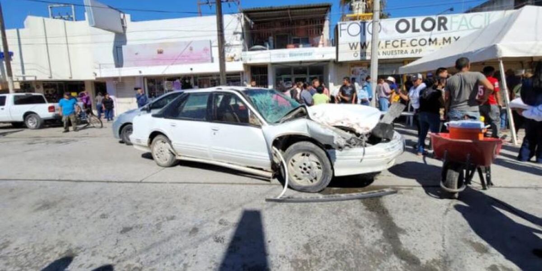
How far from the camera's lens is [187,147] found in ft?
17.8

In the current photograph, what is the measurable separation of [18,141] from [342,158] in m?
11.4

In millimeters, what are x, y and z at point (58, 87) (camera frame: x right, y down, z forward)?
(-15918, -3611, 22875)

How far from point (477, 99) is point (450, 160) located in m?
1.74

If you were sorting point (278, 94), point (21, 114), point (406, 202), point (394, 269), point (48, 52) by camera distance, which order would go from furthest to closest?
point (48, 52)
point (21, 114)
point (278, 94)
point (406, 202)
point (394, 269)

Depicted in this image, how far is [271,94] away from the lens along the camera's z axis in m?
5.47

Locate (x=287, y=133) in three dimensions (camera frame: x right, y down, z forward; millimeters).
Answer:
(227, -22, 4309)

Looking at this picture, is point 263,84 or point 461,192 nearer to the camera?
point 461,192

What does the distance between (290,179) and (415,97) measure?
375 cm

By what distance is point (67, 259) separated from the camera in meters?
2.83

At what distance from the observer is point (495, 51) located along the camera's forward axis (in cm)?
707

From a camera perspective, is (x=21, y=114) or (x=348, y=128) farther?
(x=21, y=114)

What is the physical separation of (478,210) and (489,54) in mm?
5436

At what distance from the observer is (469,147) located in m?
3.52

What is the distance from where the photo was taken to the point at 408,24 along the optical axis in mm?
14836

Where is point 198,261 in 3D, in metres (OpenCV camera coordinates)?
(-0.65, 1.13, 2.73)

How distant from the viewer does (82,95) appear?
17531 mm

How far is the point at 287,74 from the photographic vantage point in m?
17.7

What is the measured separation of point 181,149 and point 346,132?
294cm

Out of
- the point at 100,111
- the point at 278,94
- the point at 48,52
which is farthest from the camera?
the point at 48,52

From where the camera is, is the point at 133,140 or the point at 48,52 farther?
the point at 48,52

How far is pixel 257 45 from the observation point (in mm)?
18078

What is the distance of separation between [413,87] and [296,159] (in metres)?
3.95
